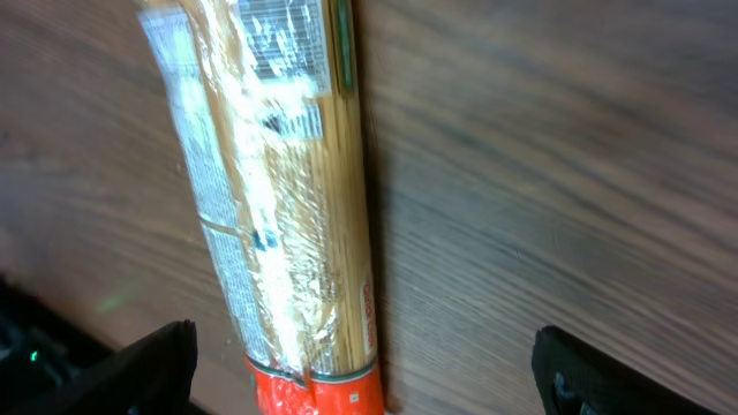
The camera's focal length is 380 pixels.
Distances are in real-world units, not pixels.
Query: Let me check the distance from the spot at pixel (581, 120) to the spot at pixel (65, 23). No need to be exact.
Result: 246 millimeters.
Query: Depth reading at the spot at pixel (644, 357)? No need to be exact.
Result: 149 millimeters.
Query: What's the distance to the spot at pixel (246, 249) from the camera position? No need to be exact.
Result: 151 millimeters.
Query: From the camera's point of view, which is nearer: the spot at pixel (421, 208) or the spot at pixel (65, 23)?
Result: The spot at pixel (421, 208).
